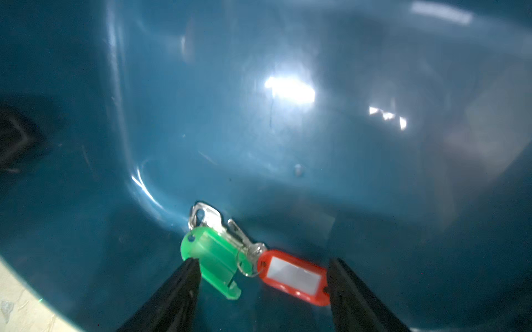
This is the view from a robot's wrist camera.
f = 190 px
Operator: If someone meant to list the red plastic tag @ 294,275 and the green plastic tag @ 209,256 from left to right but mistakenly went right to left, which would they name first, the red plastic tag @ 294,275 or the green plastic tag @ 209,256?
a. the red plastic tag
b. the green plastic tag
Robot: a. the red plastic tag
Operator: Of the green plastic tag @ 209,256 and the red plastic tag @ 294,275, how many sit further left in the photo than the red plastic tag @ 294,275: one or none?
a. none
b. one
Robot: b. one
